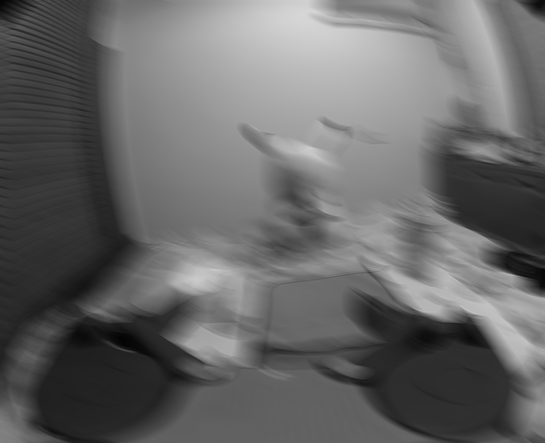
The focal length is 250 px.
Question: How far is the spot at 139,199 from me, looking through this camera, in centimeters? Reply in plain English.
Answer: The camera is 187.0 cm from the spot at 139,199.

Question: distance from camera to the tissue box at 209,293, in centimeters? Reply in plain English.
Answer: Estimated at 48.8 cm.

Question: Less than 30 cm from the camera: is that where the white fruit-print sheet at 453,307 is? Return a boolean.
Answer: false

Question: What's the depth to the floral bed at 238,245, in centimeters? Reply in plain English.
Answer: Somewhere near 101.3 cm.

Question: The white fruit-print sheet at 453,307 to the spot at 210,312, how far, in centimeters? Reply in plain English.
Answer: Around 50.2 cm, point to point.

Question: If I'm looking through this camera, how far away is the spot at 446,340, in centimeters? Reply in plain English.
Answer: I'd estimate 6.5 cm.

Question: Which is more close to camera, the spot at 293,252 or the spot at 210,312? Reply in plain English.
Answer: The spot at 210,312, it seems.

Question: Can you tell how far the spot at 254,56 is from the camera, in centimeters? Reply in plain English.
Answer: 158.3 cm or so.

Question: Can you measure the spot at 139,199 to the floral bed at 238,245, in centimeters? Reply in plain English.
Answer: roughly 134.4 cm

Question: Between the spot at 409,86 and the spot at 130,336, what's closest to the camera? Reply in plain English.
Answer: The spot at 130,336, I think.

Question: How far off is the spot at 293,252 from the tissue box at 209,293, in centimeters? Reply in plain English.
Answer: Around 40.5 cm.

